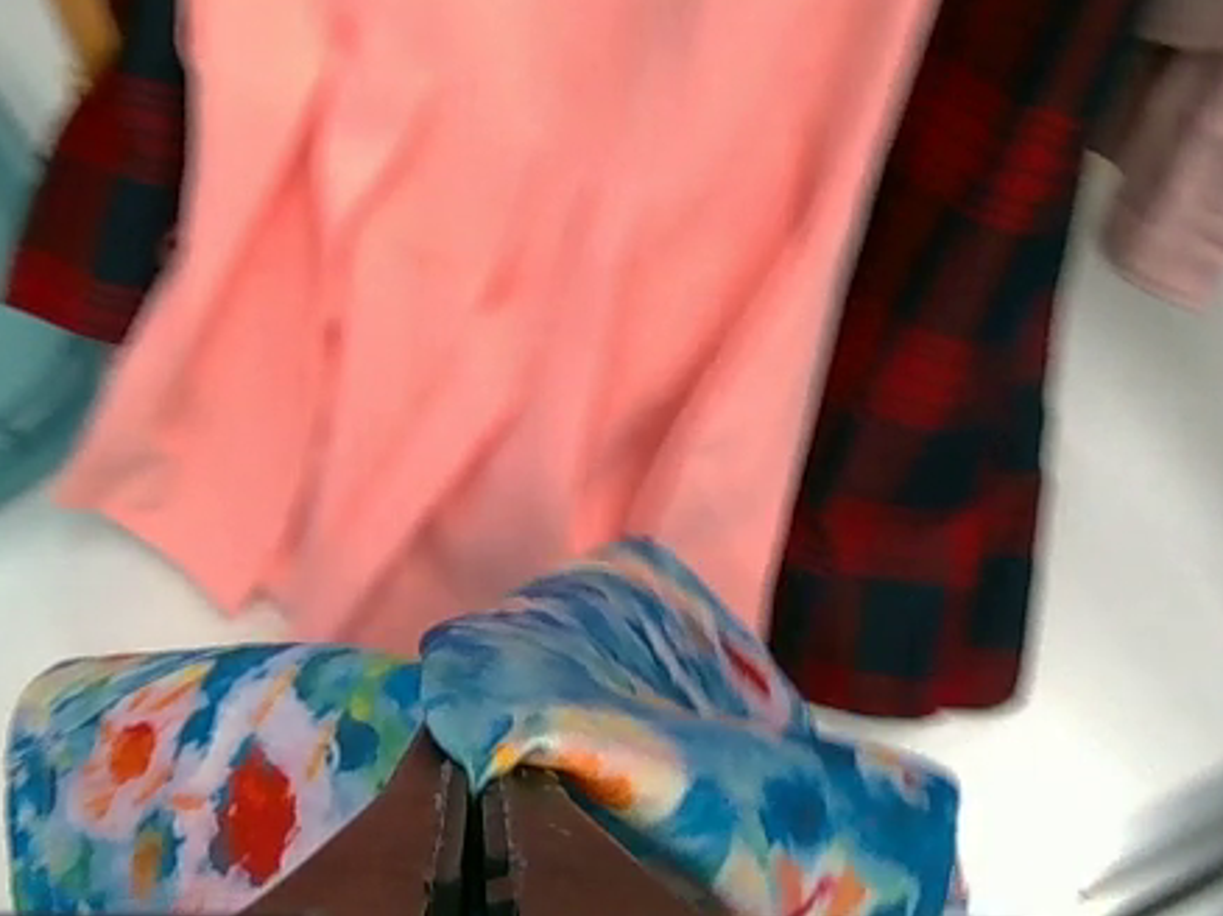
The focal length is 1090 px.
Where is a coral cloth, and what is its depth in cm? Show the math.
Position in the image: (487, 319)
Edges: (201, 184), (831, 320)
Size in the image = √((831 - 201)² + (320 - 184)²) = 645 px
True size ≈ 24.2 cm
Depth = focal length · true size / size in the image = 1090 · 24.2 / 645 = 40.9 cm
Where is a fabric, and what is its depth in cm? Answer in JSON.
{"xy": [908, 559], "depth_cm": 46.0}
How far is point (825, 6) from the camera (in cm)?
30.2
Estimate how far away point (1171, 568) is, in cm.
52.3
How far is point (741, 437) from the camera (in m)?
0.393
